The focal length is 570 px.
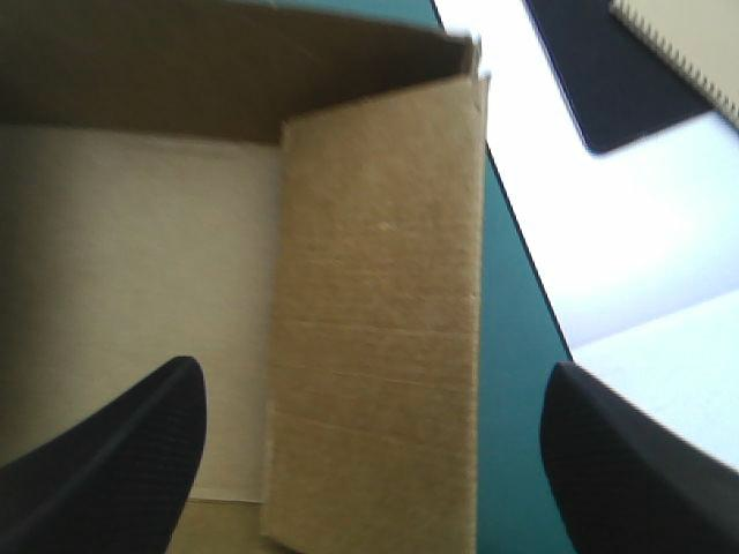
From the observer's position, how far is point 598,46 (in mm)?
336

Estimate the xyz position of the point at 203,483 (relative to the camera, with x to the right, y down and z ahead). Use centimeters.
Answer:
(-7.5, 10.7, 26.3)

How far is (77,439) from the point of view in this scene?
0.279ft

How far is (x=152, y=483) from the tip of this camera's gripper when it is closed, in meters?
0.046

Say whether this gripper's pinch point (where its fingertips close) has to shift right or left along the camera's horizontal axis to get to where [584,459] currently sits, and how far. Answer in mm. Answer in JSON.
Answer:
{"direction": "right", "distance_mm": 37}

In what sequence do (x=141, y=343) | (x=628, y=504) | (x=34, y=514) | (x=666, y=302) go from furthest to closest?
(x=666, y=302) > (x=141, y=343) > (x=628, y=504) > (x=34, y=514)

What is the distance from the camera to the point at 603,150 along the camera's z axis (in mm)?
329

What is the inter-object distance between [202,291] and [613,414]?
0.225 meters

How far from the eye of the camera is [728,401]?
1.024ft

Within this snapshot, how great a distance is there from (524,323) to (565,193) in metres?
0.087

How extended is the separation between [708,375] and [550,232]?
0.374 feet

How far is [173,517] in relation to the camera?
0.348ft

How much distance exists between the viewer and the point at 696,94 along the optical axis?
1.094 ft

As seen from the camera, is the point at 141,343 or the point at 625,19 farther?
the point at 625,19

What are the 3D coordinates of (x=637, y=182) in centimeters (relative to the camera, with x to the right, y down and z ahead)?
(15.4, -3.8, 32.7)

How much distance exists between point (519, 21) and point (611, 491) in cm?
30.3

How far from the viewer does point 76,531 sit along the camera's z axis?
72 mm

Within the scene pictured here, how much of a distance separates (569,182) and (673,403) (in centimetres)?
13.2

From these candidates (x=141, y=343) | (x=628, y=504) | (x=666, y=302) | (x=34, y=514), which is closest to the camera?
(x=34, y=514)

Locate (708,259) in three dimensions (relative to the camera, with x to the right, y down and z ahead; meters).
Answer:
(0.190, 0.005, 0.322)

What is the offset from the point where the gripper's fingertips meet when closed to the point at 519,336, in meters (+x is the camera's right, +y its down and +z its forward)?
(0.073, 0.011, 0.161)

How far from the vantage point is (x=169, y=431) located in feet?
0.335

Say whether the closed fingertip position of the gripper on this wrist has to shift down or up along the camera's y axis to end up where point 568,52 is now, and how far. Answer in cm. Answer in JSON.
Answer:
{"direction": "up", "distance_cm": 14.8}

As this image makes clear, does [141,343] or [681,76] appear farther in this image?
[681,76]

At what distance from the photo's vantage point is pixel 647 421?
94mm

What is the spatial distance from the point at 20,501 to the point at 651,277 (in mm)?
322
